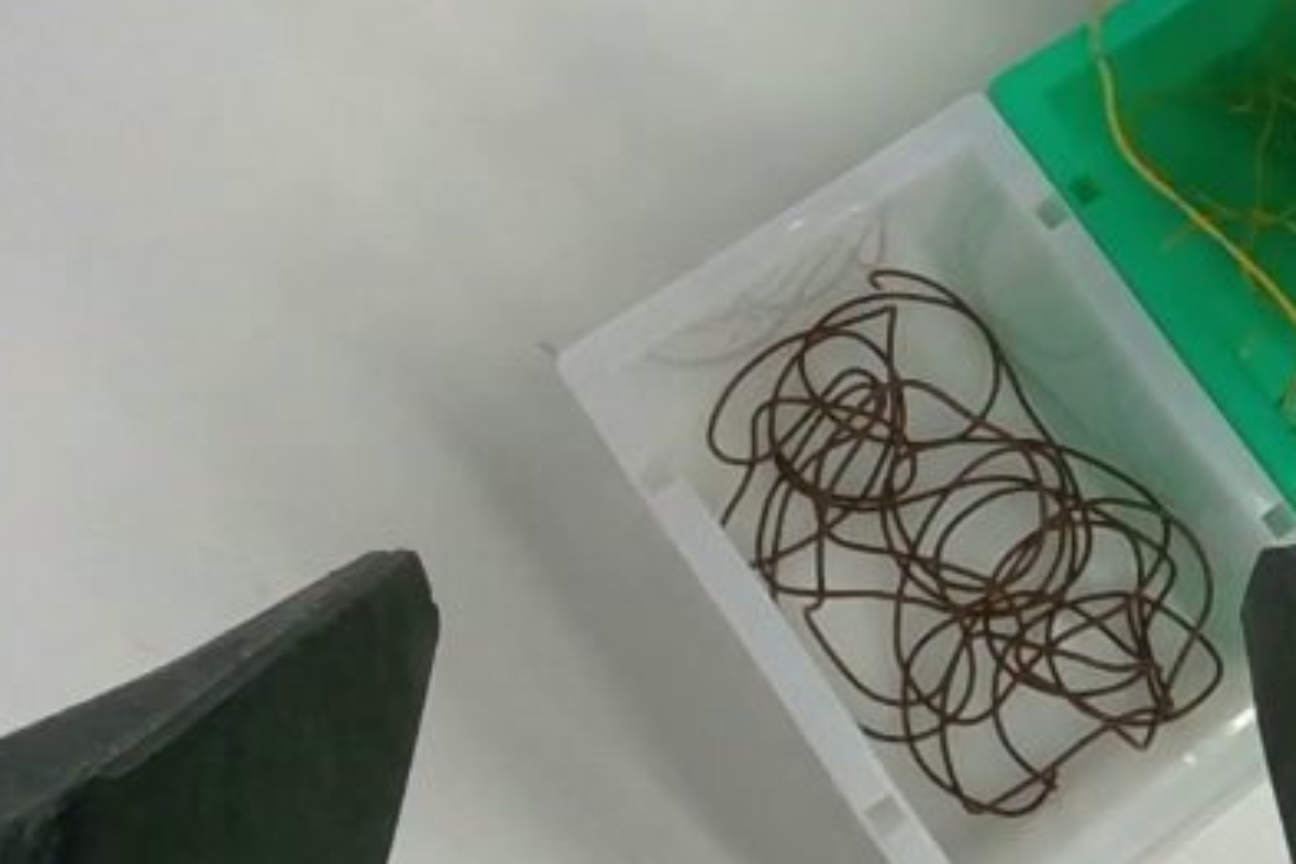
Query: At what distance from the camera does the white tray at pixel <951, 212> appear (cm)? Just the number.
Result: 37.2
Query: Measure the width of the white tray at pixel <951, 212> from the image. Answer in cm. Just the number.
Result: 11.9
